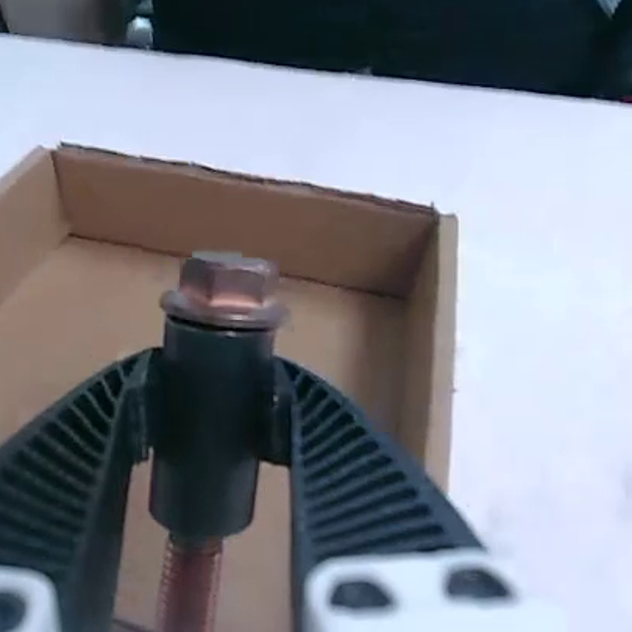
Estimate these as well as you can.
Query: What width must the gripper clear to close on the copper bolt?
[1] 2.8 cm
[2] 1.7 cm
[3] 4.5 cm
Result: [2]
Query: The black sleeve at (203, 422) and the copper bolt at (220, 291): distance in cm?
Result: 2.2 cm
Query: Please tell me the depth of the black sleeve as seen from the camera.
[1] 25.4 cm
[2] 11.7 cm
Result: [2]
